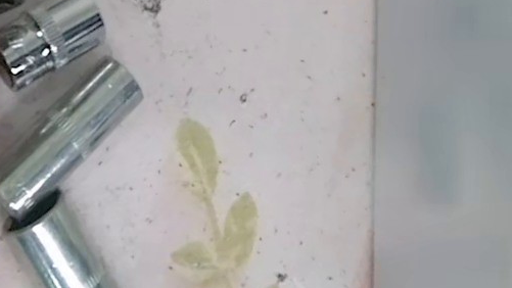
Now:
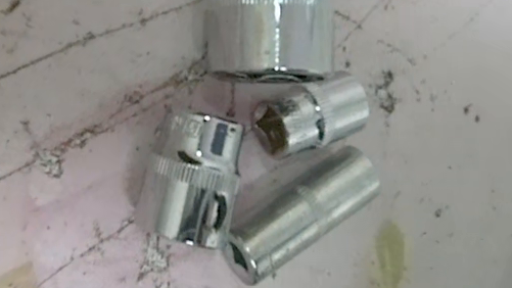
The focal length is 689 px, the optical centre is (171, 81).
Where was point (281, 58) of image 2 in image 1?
out of view
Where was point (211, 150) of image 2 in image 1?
out of view
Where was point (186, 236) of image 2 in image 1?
out of view
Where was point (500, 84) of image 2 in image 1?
out of view
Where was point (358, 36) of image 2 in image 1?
out of view
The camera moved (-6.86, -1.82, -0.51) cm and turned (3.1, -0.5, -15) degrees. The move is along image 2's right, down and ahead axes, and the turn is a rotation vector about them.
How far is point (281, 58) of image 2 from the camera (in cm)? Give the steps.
In image 1: out of view, so can't triangulate
Estimated depth: about 16.0 cm
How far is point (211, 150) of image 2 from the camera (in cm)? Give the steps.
In image 1: out of view, so can't triangulate
Estimated depth: about 16.7 cm
